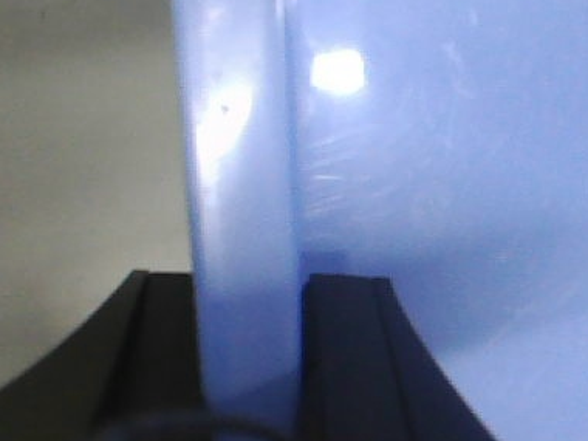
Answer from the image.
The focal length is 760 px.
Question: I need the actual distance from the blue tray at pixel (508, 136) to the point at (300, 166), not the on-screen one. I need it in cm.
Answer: 3.5

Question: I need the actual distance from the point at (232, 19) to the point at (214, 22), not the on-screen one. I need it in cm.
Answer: 0.2

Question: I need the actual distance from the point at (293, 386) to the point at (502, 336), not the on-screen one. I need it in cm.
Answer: 6.1

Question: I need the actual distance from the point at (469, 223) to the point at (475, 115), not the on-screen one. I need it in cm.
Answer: 1.9

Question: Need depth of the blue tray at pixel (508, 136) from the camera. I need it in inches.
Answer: 5.1

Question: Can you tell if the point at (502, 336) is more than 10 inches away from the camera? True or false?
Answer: False.

